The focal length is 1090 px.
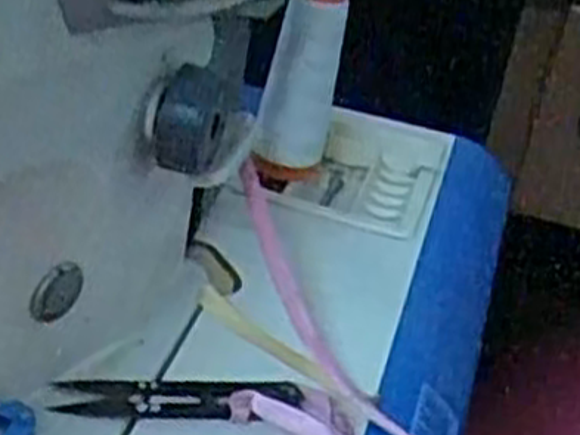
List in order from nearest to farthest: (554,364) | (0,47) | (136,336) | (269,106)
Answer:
(0,47), (136,336), (269,106), (554,364)

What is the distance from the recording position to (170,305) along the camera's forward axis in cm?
48.5

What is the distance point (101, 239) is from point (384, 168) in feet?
0.878

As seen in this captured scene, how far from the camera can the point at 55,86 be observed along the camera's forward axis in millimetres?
343

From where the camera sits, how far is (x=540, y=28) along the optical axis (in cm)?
85.5

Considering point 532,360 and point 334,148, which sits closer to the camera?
point 334,148

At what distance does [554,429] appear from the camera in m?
0.927

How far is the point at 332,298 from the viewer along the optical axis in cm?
57.6

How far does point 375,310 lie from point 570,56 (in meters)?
0.409

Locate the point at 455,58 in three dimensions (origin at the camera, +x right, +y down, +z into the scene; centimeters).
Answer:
(13.8, -13.5, 93.9)

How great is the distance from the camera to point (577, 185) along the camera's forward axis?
85.9 centimetres

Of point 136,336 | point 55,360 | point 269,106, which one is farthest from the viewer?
point 269,106

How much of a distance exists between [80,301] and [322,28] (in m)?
0.206

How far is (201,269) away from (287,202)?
7.8 cm

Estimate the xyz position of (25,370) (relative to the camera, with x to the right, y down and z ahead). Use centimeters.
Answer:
(-10.1, 5.9, 41.3)

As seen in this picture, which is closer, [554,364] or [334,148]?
[334,148]

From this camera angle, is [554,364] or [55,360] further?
[554,364]

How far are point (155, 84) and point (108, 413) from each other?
0.133 meters

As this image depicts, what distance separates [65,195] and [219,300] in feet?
0.456

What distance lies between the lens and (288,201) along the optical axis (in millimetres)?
584

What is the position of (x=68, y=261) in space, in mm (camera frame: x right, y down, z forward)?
(-83, 17, 403)

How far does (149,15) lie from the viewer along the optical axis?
1.230ft

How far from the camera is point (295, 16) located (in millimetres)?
540
